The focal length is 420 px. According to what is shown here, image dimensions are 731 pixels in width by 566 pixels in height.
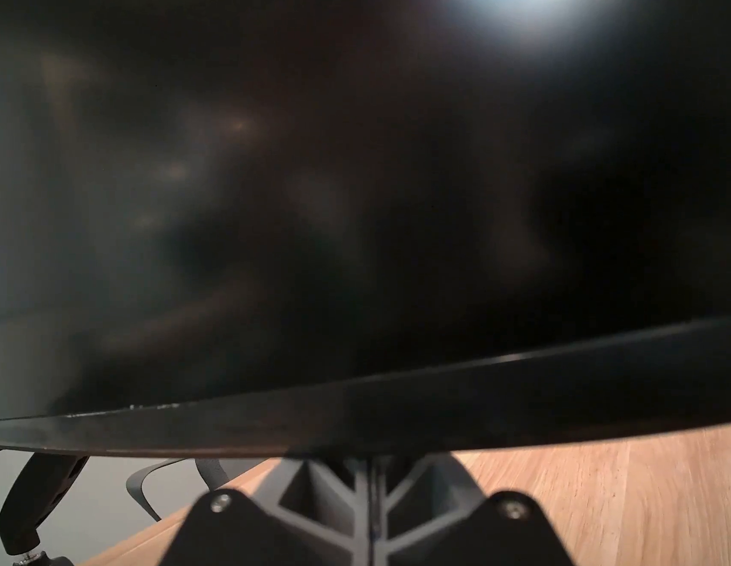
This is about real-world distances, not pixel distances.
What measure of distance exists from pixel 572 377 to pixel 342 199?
0.041m

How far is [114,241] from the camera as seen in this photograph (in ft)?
0.269

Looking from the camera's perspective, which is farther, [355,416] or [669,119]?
[355,416]

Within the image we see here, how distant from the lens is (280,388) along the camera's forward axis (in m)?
0.075

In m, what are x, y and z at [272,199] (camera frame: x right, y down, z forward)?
(-0.015, -0.013, 0.066)

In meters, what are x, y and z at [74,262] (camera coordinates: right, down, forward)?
(-0.066, -0.005, 0.089)

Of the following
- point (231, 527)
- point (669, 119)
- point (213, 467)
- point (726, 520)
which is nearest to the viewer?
point (669, 119)

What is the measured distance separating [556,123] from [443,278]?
0.025 metres

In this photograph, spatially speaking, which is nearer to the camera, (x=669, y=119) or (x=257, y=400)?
(x=669, y=119)

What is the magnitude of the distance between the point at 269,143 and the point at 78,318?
2.74 inches

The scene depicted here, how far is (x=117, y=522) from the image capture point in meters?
1.426

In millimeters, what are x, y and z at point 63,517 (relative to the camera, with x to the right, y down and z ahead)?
(-1218, 930, 1426)

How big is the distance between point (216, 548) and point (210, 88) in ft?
0.245

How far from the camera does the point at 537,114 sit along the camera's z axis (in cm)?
4.9

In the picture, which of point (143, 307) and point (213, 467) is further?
point (213, 467)

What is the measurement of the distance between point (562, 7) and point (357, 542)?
0.272 feet

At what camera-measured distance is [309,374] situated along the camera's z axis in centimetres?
7.2

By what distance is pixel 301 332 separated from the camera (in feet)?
0.232

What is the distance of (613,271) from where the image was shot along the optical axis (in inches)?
1.99

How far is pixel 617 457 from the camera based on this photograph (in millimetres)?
416

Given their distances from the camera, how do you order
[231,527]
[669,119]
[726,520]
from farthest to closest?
[726,520]
[231,527]
[669,119]

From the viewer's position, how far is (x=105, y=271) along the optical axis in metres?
0.086

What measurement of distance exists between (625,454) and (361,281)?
1.606 ft
